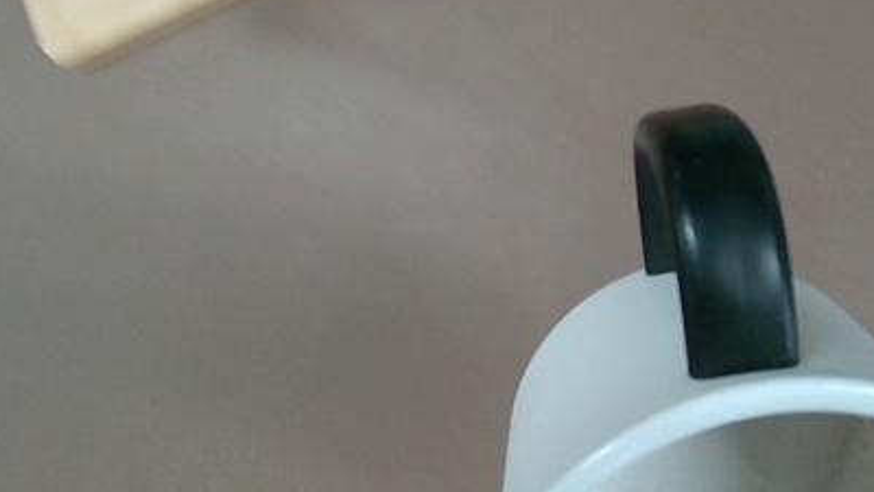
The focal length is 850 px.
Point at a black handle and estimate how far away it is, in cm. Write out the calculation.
Position in the image: (706, 193)
Opposite edges: (694, 106), (732, 372)
Size in the image = √((732 − 694)² + (372 − 106)²) = 269 px
Actual size ≈ 4.2 cm
Distance = focal length × actual size ÷ size in the image = 850 × 4.2 ÷ 269 = 13.3 cm
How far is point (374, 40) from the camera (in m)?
0.461
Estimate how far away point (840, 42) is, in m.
0.429
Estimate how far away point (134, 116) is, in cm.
47.9
